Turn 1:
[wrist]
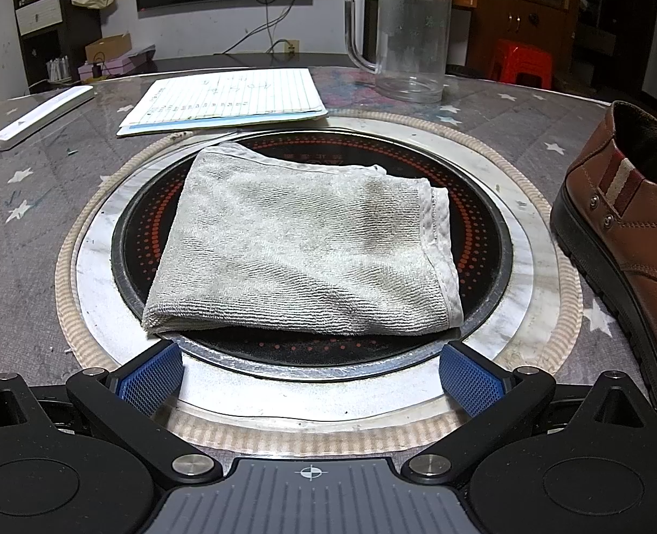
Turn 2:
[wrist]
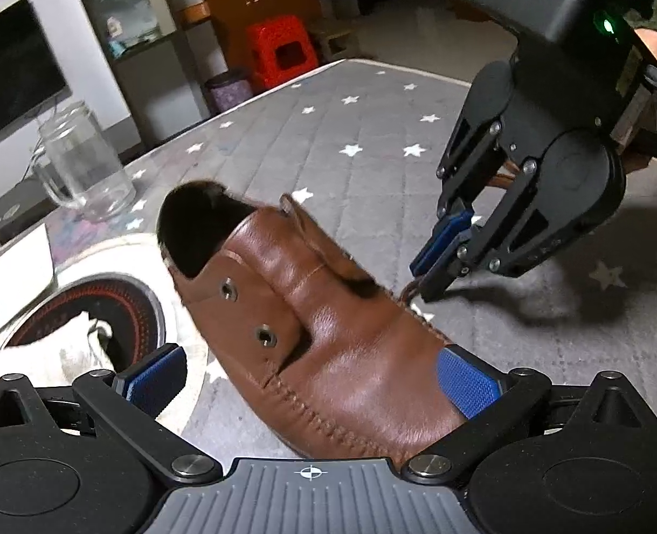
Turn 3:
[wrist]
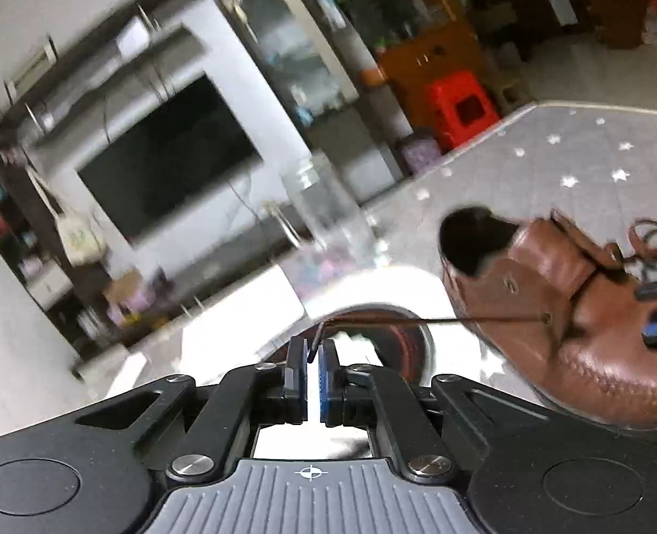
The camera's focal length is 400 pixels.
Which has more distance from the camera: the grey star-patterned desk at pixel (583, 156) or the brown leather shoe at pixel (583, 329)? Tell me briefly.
The farther one is the grey star-patterned desk.

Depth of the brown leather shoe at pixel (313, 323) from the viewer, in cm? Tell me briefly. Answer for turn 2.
Around 19 cm.

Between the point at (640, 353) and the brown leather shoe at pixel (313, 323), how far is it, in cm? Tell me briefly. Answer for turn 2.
approx 20 cm

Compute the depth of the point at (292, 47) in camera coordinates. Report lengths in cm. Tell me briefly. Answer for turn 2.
Around 201 cm.

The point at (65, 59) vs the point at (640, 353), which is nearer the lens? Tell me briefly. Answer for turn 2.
The point at (640, 353) is closer to the camera.

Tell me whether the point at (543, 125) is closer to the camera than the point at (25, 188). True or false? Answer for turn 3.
true

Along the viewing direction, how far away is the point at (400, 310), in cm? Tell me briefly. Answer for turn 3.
It's 40 cm away.

